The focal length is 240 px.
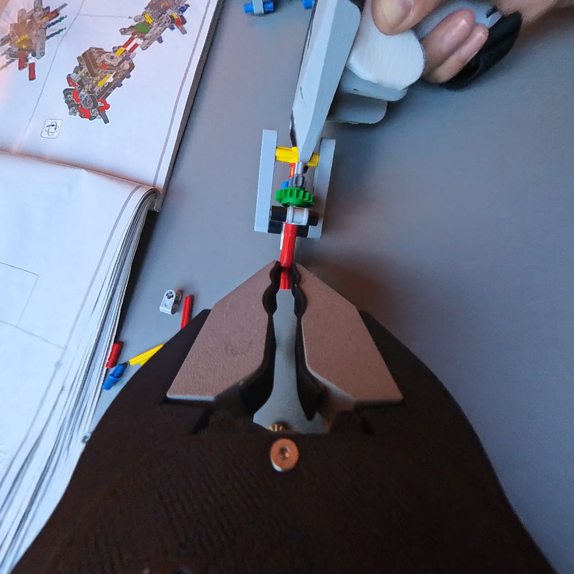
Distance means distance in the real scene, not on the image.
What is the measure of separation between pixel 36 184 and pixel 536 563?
0.264m

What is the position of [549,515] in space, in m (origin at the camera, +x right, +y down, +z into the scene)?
(0.135, 0.118, 0.124)

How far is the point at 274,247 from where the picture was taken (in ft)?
0.534

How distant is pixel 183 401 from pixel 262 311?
1.59 inches

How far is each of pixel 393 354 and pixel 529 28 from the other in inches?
10.99

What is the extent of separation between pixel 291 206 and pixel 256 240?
0.044m

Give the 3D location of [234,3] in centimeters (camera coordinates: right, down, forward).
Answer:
(-4.5, -24.3, 20.6)

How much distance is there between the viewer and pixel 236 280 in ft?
0.525

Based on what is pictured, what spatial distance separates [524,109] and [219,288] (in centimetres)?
24.5

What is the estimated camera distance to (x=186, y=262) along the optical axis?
0.165 meters

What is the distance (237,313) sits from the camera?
9.4cm

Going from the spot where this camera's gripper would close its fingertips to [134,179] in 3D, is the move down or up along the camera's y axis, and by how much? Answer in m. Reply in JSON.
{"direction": "up", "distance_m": 0.063}

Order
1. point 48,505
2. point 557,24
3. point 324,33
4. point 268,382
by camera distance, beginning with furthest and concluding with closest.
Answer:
point 557,24 → point 48,505 → point 324,33 → point 268,382

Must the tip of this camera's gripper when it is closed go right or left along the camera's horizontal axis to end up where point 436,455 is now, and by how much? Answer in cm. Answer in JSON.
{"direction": "right", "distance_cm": 3.3}

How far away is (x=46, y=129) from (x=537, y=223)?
358 mm

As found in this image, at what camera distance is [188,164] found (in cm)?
17.9

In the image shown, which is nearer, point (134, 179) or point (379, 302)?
point (379, 302)

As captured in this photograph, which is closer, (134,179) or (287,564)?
(287,564)

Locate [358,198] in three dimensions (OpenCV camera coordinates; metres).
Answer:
(0.049, -0.061, 0.165)

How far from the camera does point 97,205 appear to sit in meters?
0.157

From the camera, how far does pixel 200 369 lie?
72 mm

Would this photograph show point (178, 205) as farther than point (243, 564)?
Yes

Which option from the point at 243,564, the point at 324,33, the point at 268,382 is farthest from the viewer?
the point at 324,33

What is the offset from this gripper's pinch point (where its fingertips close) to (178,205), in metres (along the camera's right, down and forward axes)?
(-0.078, -0.044, 0.021)

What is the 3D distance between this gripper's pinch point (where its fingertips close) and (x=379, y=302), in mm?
63

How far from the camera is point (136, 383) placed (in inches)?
2.67

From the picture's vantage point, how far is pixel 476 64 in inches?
6.00
